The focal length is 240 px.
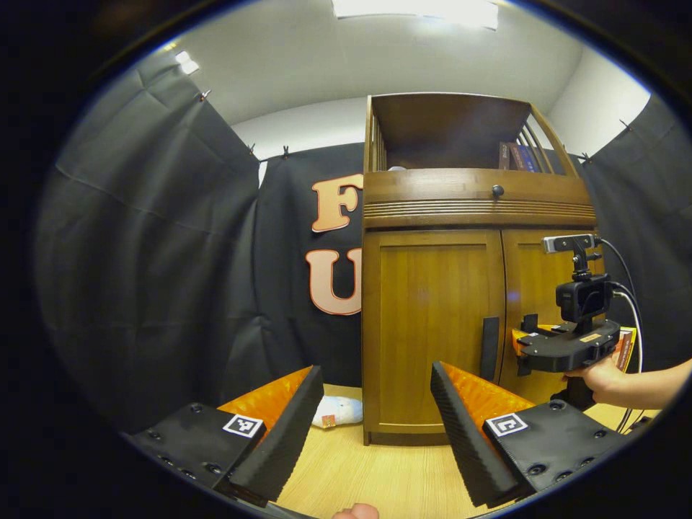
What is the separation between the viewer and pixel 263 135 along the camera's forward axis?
6.063 feet

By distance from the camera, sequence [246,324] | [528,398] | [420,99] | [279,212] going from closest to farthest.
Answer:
1. [528,398]
2. [420,99]
3. [246,324]
4. [279,212]

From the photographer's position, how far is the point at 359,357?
0.912m

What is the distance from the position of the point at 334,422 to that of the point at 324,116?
7.628 feet

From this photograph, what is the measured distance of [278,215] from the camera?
1.170m

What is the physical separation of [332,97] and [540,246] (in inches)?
101.53

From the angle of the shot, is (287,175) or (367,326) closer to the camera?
(367,326)

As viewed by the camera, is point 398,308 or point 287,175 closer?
point 398,308

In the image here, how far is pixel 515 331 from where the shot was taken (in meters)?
0.323

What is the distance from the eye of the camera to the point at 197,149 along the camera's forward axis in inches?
27.02

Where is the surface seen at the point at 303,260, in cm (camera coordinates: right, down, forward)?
(-20.4, 0.6, 108.0)

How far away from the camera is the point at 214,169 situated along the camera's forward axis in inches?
32.22

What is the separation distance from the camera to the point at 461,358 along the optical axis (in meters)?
0.368

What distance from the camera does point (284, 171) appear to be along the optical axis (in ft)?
4.080

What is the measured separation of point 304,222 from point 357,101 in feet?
5.399

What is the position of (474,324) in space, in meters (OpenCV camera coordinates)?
(0.242, 0.143, 0.374)

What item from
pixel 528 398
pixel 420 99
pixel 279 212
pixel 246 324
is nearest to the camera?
pixel 528 398

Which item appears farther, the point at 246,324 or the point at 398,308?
the point at 246,324

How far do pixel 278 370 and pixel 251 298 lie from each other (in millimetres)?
411

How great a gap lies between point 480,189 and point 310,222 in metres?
0.822

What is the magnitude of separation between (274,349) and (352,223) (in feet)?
2.481

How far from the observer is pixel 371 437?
42.2 cm

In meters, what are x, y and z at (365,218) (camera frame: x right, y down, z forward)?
(0.040, -0.097, 0.477)
